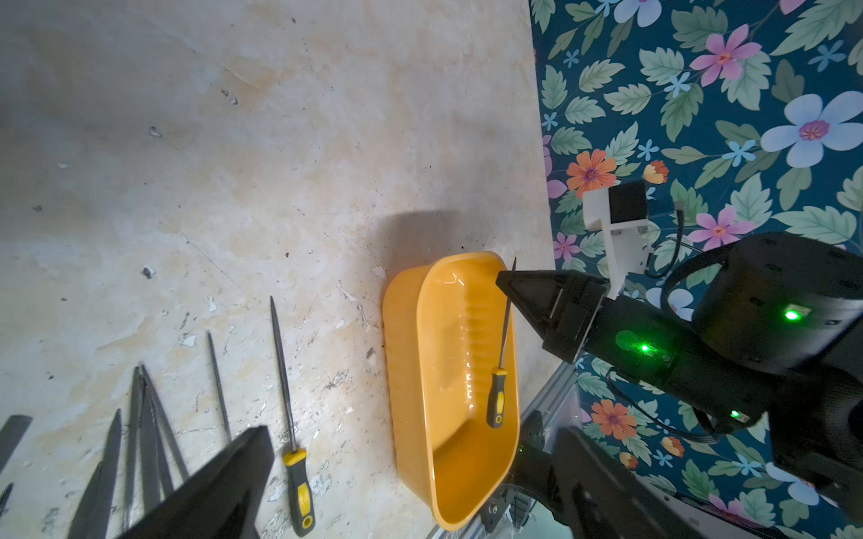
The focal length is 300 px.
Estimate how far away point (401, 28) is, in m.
0.34
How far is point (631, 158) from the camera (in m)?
0.56
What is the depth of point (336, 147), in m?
0.28
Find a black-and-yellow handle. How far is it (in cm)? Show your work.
Pixel: (499, 375)
Edges: (493, 428), (500, 368)
Size in pixels = √((500 − 493)² + (428 − 368)²) = 60 px
Physical size ≈ 6.8 cm
Distance = focal length × physical size / size in pixels = 300 × 6.8 / 60 = 34.0 cm
